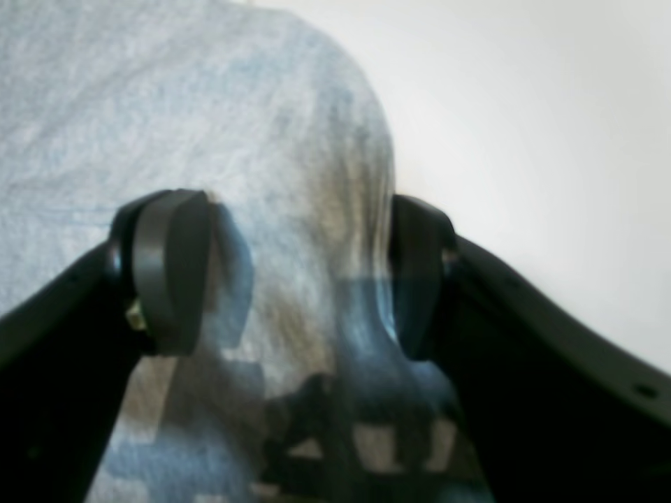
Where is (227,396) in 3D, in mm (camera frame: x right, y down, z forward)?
(-30, 41, 105)

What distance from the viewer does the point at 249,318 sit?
0.105 meters

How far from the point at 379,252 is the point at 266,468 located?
0.066 metres

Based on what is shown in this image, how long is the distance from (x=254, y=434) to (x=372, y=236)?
0.063m

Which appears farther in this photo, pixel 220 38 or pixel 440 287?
pixel 220 38

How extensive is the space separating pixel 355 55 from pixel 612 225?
8.5cm

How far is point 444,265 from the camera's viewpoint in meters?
0.082

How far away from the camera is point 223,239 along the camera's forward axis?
10.9 centimetres

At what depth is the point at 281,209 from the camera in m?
0.104

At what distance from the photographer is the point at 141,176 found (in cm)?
11.5

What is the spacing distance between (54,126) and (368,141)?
0.106 meters

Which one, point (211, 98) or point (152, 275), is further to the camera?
point (211, 98)

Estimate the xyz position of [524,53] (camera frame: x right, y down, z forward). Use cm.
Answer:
(5.2, -5.5, 11.2)

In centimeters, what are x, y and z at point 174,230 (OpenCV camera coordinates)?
(-3.5, -0.4, 8.1)

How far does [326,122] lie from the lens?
10.8 cm

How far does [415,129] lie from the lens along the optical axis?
0.377 ft

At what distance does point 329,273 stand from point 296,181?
0.088ft

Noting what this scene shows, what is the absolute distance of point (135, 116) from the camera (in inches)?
4.61

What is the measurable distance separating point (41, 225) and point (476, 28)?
146 millimetres

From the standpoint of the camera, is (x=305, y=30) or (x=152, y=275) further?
(x=305, y=30)

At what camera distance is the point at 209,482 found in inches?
4.11
